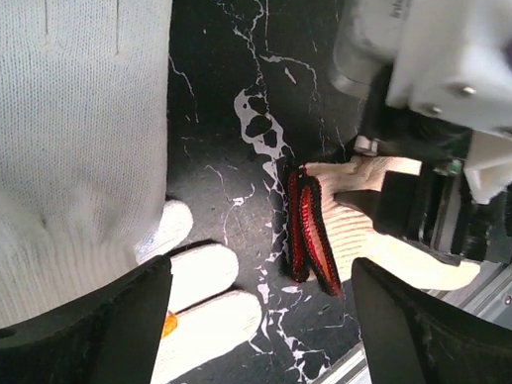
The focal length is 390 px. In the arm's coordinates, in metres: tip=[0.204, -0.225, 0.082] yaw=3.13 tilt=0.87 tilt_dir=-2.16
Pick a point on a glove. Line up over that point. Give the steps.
Glove: at (331, 235)
Spot straight below the gripper: (191, 231)
Gap right in the picture ≈ 0.086 m
Gap up in the picture ≈ -0.010 m
Picture right, in the arm's axes = (cos(yaw), sin(yaw)) = (cos(3.13), sin(3.13)) = (-1.000, 0.012)
Picture up, in the arm's axes = (-sin(yaw), cos(yaw)) = (-0.012, -1.000)
Move = gap right · picture right + gap up · picture up = 0.086 · (-1.000, 0.012) + (-0.010) · (-0.012, -1.000) = (-0.086, 0.011) m
New position = tip + move = (0.204, -0.225) + (-0.086, 0.011) = (0.118, -0.214) m
Length of the move = √((-0.086)² + 0.011²) = 0.087 m
Lined up before moving (within 0.02 m)? 0.087 ≥ 0.02, so no
